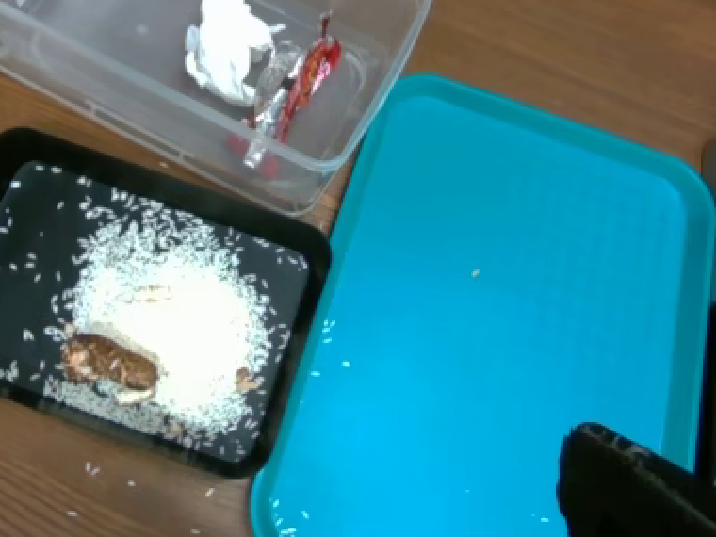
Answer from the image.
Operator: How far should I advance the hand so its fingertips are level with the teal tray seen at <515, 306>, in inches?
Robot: 13 in.
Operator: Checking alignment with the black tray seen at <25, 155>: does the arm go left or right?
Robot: Left.
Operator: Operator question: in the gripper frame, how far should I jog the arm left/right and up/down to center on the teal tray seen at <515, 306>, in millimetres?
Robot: Right by 194 mm, down by 194 mm.
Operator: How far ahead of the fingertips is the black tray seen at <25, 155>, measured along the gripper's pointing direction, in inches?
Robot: 15 in.
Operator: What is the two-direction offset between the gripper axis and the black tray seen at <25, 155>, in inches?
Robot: Left by 8 in, down by 3 in.
